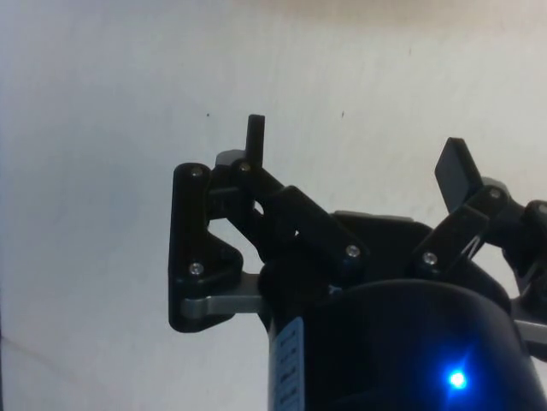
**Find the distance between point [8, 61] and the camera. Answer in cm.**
about 42.0 centimetres

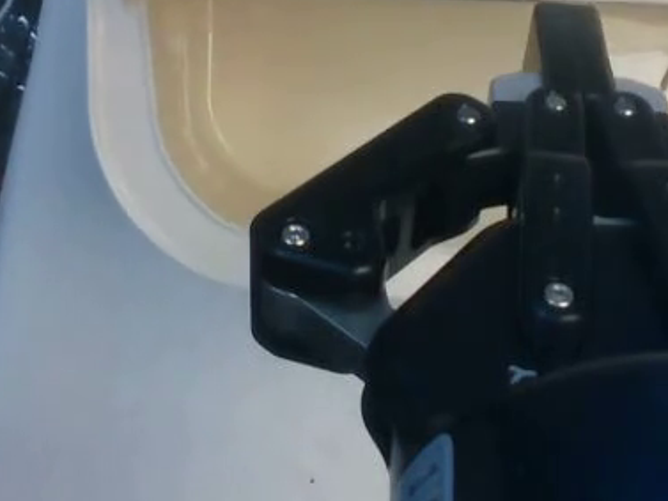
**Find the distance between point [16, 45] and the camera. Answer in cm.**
about 132.9 centimetres

